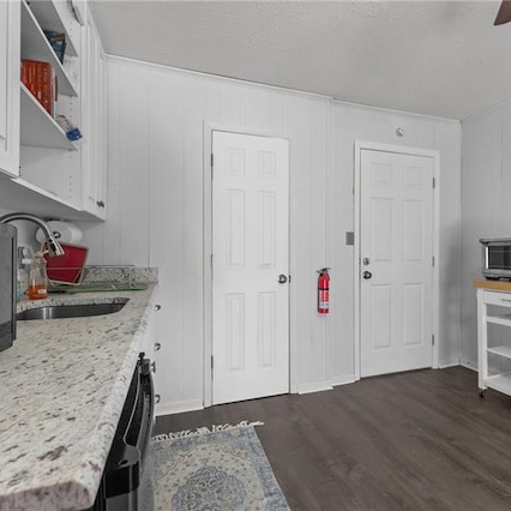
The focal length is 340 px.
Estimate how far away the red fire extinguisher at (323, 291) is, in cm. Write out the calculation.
Edge pixels: (323, 268), (323, 314)
Real size ≈ 38.4 cm
Size in the image = 314 - 268 = 46 px
Distance from the camera = focal length × real size / size in the image = 340 × 38.4 / 46 = 283.8 cm
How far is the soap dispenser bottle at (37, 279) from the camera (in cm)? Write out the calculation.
Edge pixels: (37, 252), (37, 299)
Real size ≈ 22.1 cm
Size in the image = 299 - 252 = 47 px
Distance from the camera = focal length × real size / size in the image = 340 × 22.1 / 47 = 159.9 cm
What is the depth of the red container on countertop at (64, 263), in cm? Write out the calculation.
Edge pixels: (43, 254), (87, 254)
Real size ≈ 24.7 cm
Size in the image = 87 - 43 = 44 px
Distance from the camera = focal length × real size / size in the image = 340 × 24.7 / 44 = 190.9 cm
